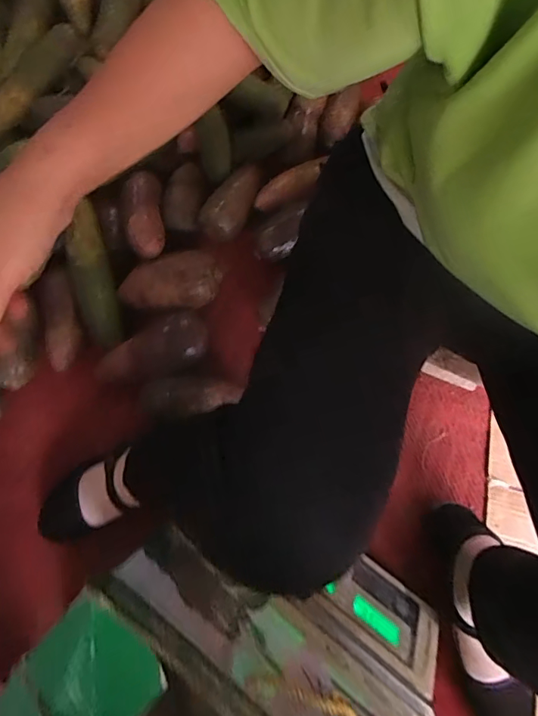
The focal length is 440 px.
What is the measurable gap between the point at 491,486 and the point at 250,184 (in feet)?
1.86

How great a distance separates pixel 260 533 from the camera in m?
0.50

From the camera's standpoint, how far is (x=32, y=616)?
2.153 feet

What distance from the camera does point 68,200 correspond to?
0.842 ft

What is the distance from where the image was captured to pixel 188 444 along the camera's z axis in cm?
55.7

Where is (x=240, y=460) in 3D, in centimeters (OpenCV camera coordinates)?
(-3.5, 10.2, 54.4)

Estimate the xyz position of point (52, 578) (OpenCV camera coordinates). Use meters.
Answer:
(-0.290, 0.273, 0.658)

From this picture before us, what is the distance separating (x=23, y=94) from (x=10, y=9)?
0.876 feet

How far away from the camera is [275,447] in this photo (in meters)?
0.55

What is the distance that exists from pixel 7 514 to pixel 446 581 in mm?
606

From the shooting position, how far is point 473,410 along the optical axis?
0.72 meters

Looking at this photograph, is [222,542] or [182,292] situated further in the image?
[182,292]

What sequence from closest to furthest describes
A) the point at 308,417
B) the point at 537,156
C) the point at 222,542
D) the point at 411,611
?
the point at 537,156, the point at 222,542, the point at 308,417, the point at 411,611

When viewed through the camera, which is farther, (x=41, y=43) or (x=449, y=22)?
(x=41, y=43)

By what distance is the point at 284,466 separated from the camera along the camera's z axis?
1.759 feet

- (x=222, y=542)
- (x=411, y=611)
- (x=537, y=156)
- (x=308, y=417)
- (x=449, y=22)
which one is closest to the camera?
(x=449, y=22)

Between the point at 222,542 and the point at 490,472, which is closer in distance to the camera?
the point at 222,542

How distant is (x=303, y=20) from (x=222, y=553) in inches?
18.26

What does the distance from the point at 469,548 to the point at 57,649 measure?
0.47 meters

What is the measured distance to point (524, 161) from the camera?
0.649ft

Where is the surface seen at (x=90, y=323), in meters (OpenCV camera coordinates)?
(-0.278, -0.063, 0.678)

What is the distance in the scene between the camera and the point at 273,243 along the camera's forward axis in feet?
2.23

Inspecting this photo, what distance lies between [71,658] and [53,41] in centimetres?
73.9
